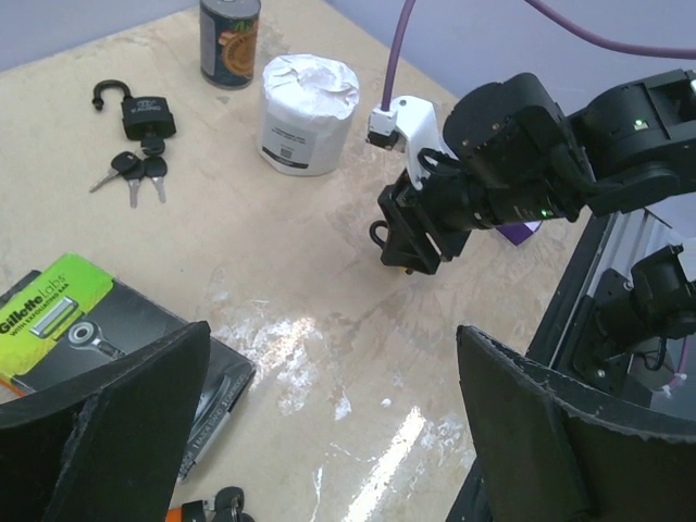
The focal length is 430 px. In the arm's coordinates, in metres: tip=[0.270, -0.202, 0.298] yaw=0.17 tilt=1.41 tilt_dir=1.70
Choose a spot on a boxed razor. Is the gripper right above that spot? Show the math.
Boxed razor: at (71, 318)
Spot straight below the gripper: (265, 456)
Gap right in the picture ≈ -0.161 m
Gap up in the picture ≈ 0.078 m
Picture right, in the arm's axes = (cos(yaw), sin(yaw)) = (cos(0.17), sin(0.17)) = (0.986, 0.169)
Picture up, in the arm's axes = (-sin(yaw), cos(yaw)) = (-0.169, 0.986)
Move = gap right · picture right + gap up · picture up = -0.161 · (0.986, 0.169) + 0.078 · (-0.169, 0.986) = (-0.172, 0.050) m
Target = tip + move = (0.270, -0.202) + (-0.172, 0.050) = (0.098, -0.152) m
Length of the move = √((-0.172)² + 0.050²) = 0.179 m
Lined up (within 0.02 m)? 0.179 ≥ 0.02, so no
